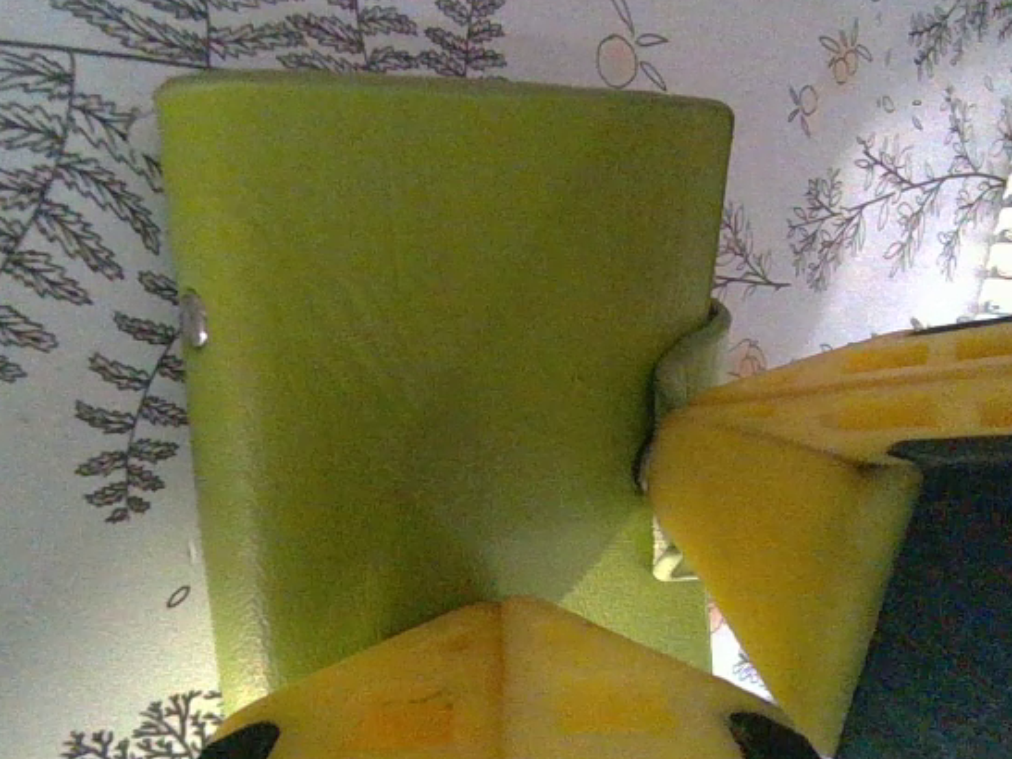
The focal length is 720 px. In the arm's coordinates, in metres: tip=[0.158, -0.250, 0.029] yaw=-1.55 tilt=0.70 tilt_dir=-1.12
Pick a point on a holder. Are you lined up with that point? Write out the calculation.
Holder: pixel (448, 335)
Going straight down, the gripper lands at: (436, 591)
Offset right in the image ~ -0.008 m
Offset up in the image ~ 0.041 m
Image right, in the arm's axes = (cos(yaw), sin(yaw)) = (cos(-1.55), sin(-1.55)) = (0.021, -1.000)
Image up, in the arm's axes = (-sin(yaw), cos(yaw)) = (1.000, 0.021)
Move = offset right * image right + offset up * image up = -0.008 * (0.021, -1.000) + 0.041 * (1.000, 0.021) = (0.041, 0.009) m
New position = tip + move = (0.158, -0.250) + (0.041, 0.009) = (0.199, -0.241) m
Length of the move = sqrt(0.041**2 + 0.009**2) = 0.042 m
Lined up (within 0.02 m)? 0.042 >= 0.02, so no
